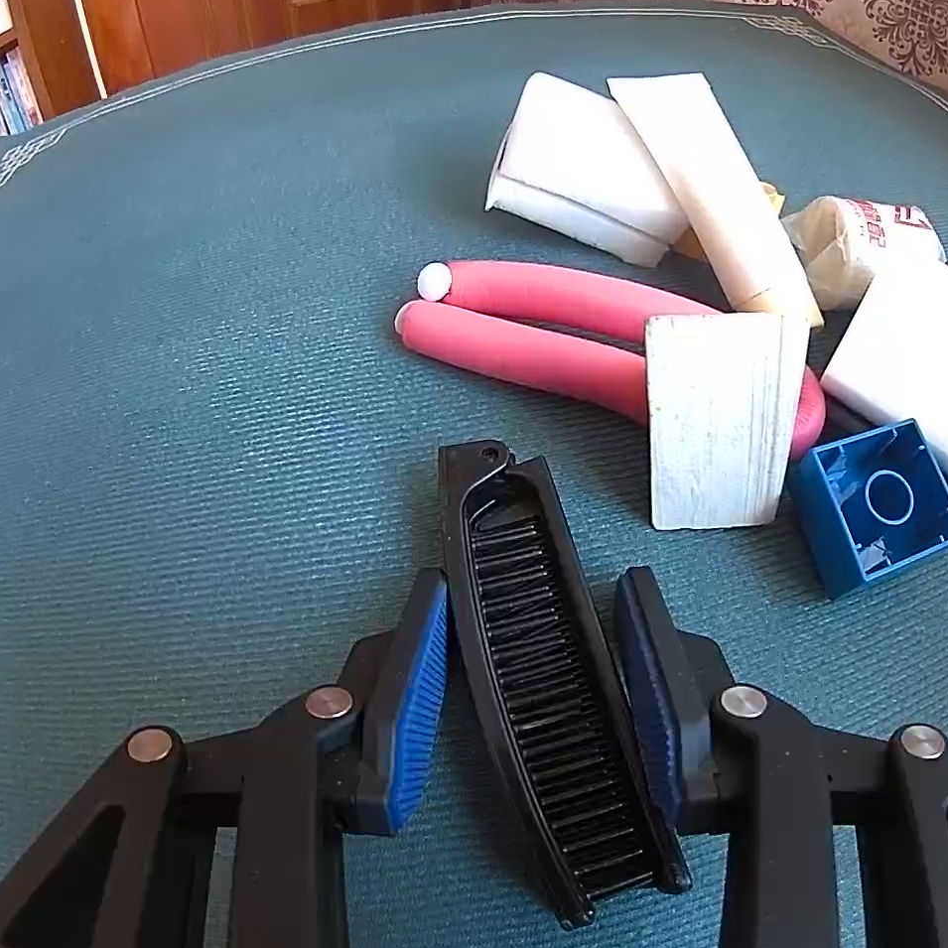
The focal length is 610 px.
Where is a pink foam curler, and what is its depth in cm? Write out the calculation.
Pixel: (459, 324)
Edges: (534, 389), (571, 269)
Size in pixels = √((571 − 534)² + (389 − 269)²) = 126 px
True size ≈ 3.4 cm
Distance from the camera = focal length × true size ÷ size in pixels = 610 × 3.4 ÷ 126 = 16.5 cm
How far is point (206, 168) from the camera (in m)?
0.252
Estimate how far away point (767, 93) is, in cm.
30.0
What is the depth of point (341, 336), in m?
0.175
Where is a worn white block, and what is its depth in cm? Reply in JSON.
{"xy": [724, 373], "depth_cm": 10.7}
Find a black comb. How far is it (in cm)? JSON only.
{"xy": [530, 642], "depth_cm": 10.7}
